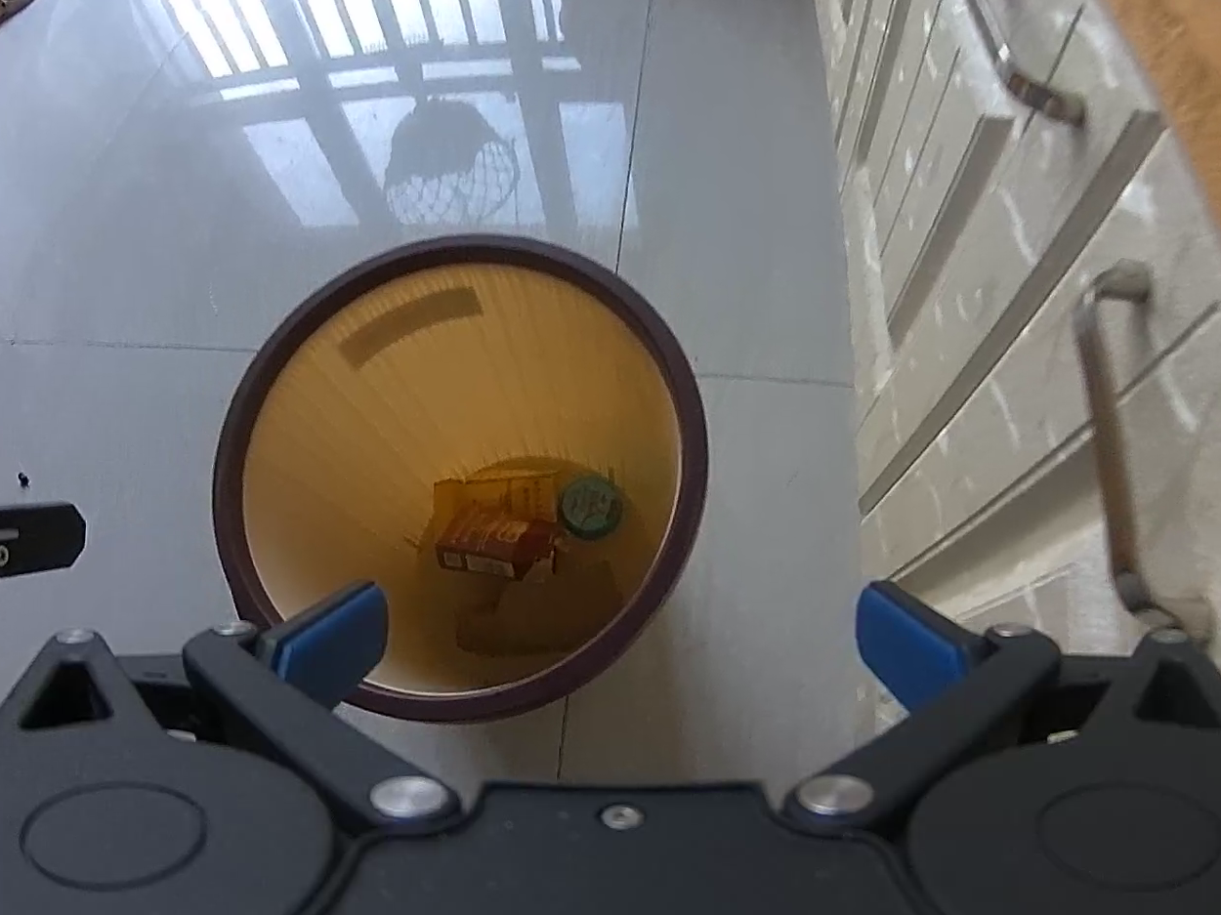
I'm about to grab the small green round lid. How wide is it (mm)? roughly 53 millimetres
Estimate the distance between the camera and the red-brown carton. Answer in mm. roughly 496 millimetres
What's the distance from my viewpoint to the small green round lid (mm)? roughly 565 millimetres
